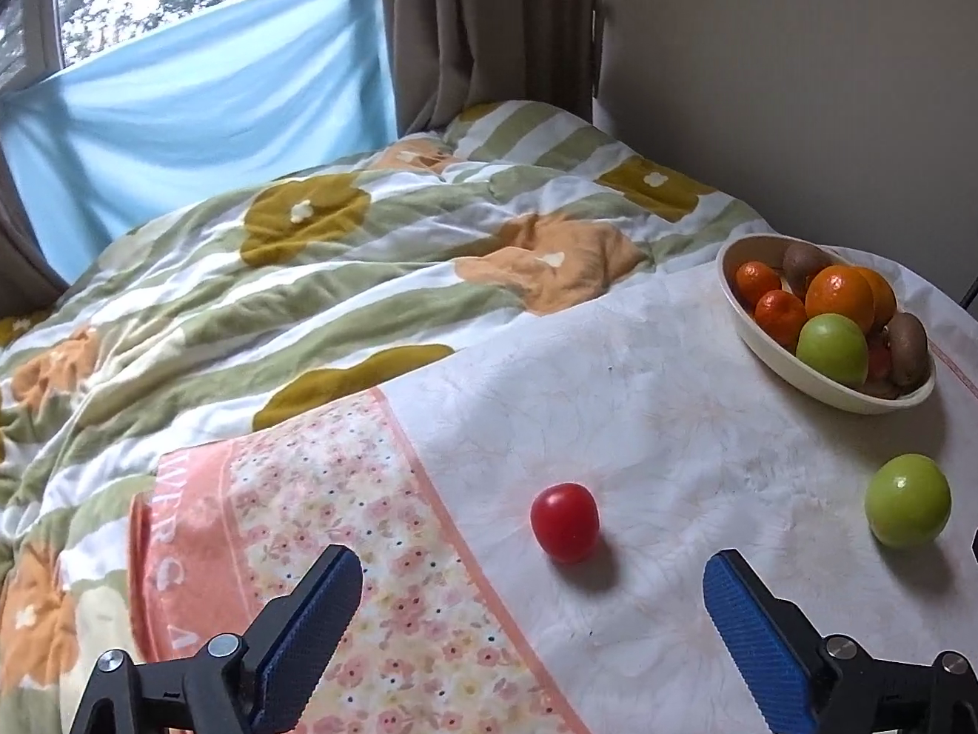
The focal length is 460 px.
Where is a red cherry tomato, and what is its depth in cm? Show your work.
Pixel: (565, 521)
Edge pixels: (559, 484), (572, 565)
Size in pixels = √((572 - 559)² + (565 - 484)²) = 82 px
True size ≈ 3.6 cm
Distance = focal length × true size / size in pixels = 460 × 3.6 / 82 = 20.2 cm
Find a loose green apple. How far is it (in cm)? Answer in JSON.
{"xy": [908, 501], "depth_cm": 17.5}
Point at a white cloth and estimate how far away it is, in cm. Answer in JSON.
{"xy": [685, 456], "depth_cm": 23.8}
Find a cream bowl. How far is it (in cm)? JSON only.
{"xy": [774, 352], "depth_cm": 25.0}
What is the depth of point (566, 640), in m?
0.179
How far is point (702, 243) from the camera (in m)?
0.690
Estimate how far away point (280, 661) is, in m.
0.068
